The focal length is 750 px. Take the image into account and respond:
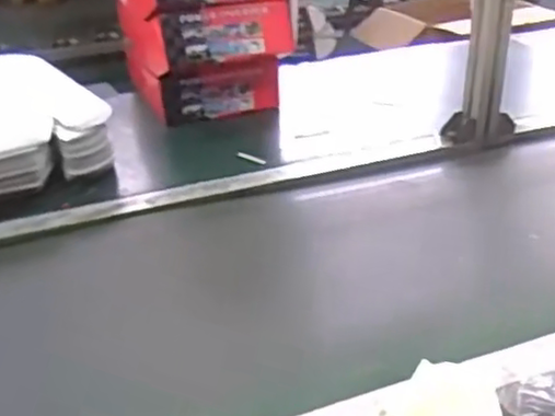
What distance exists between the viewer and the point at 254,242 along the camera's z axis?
94.5 centimetres

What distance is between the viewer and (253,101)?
116.8 cm

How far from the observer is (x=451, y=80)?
1144 millimetres

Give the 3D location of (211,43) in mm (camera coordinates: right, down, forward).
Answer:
(-89, -223, 1032)

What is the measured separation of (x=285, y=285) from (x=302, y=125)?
0.274 meters

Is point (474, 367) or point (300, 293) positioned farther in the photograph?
point (300, 293)

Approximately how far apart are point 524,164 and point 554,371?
0.440 m

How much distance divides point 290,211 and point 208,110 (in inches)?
10.14

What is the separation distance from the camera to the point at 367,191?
3.124 feet

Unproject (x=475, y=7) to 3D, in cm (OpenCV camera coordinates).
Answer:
(25.6, -26.0, 97.3)

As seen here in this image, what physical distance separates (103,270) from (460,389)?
47.0 centimetres

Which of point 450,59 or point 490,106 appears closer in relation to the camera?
point 490,106

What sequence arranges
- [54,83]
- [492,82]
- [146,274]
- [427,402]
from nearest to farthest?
[427,402]
[146,274]
[492,82]
[54,83]

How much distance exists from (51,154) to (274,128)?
0.349m

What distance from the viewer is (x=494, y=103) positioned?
1038mm

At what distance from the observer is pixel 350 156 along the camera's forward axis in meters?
1.020

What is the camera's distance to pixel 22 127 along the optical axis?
3.954ft

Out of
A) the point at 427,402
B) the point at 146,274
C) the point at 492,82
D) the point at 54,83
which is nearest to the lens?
the point at 427,402

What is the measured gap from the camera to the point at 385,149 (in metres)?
1.047

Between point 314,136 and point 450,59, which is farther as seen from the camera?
point 450,59

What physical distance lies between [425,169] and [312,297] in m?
0.254

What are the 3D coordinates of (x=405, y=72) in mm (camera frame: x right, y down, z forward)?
(202, -213, 1186)

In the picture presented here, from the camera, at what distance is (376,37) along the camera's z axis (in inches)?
96.21
